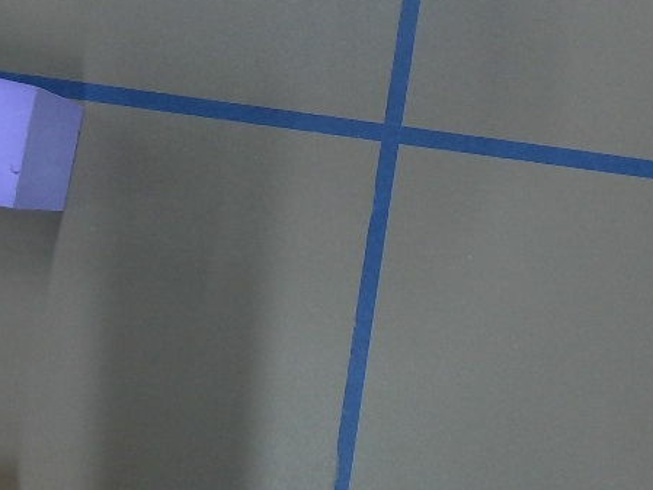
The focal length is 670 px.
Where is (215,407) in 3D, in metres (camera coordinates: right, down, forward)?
(-0.063, 0.092, 0.382)

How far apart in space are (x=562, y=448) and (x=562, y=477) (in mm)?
16

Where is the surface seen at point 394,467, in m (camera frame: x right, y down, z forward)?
(0.039, 0.126, 0.383)

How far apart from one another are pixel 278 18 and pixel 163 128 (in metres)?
0.090

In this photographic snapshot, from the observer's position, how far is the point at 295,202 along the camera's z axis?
0.380 meters

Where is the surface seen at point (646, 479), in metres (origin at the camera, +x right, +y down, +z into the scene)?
(0.180, 0.132, 0.383)

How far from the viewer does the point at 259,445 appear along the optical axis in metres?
0.383

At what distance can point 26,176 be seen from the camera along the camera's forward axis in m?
0.329

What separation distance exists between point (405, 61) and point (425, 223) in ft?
0.300

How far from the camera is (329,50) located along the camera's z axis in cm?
37.8

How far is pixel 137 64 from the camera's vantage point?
1.244 ft

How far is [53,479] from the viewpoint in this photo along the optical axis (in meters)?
0.384

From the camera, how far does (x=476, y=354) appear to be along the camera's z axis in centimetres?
38.2

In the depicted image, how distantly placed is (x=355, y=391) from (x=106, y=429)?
143 mm

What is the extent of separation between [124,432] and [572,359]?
0.256 m

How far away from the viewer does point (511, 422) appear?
0.382 metres

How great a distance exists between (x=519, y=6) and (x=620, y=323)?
0.187 meters

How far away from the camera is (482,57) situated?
378 millimetres
